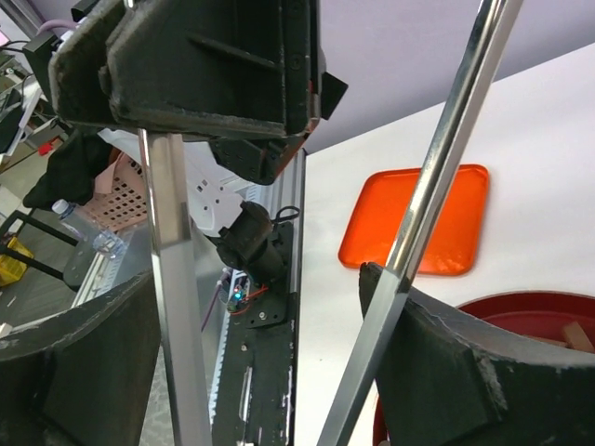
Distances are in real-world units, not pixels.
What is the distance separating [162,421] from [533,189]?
0.592m

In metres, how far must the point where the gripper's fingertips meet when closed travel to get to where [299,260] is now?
0.501

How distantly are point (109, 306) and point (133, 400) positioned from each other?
31mm

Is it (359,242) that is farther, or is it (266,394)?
(359,242)

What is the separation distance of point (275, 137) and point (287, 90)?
0.059 feet

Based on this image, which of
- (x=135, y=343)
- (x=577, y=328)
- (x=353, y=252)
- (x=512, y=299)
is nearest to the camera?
(x=135, y=343)

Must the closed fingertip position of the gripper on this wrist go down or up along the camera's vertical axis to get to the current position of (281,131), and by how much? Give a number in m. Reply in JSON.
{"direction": "up", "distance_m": 0.050}

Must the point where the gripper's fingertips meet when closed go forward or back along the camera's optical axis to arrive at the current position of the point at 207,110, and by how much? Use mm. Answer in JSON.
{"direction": "back", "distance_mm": 36}

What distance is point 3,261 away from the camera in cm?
295.4

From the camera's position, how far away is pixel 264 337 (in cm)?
57.4

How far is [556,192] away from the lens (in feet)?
1.691

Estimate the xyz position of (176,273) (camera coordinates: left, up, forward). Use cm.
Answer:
(3.3, -1.4, 10.8)

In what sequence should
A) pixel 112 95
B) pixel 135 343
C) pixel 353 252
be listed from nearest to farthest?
pixel 112 95, pixel 135 343, pixel 353 252

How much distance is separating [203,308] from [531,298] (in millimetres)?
474

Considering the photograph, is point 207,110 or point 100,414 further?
point 207,110

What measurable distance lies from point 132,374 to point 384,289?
0.236 ft

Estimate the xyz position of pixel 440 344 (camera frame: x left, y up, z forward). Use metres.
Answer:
(-0.029, -0.025, 0.084)

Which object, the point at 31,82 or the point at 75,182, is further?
the point at 75,182

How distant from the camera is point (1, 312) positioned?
9.046ft

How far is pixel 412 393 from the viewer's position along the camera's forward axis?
10.0cm

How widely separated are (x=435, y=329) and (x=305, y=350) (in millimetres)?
472

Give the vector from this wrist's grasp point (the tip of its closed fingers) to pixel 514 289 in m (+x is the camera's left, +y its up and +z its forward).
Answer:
(-0.253, -0.057, 0.315)

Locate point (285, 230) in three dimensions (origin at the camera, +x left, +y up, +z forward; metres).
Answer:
(0.021, -0.014, 0.698)

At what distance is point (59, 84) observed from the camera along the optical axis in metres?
0.079

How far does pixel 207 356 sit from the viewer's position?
603mm

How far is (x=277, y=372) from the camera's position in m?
0.531

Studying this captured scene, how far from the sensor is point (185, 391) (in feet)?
0.362
